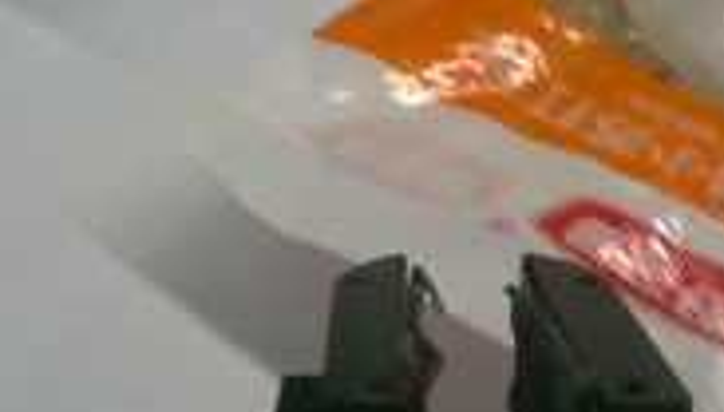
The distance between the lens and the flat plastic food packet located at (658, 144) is 0.19 m.
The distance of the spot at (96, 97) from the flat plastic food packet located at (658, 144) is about 0.16 m.
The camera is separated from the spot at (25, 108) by 0.26 m.
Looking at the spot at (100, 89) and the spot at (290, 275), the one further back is the spot at (100, 89).
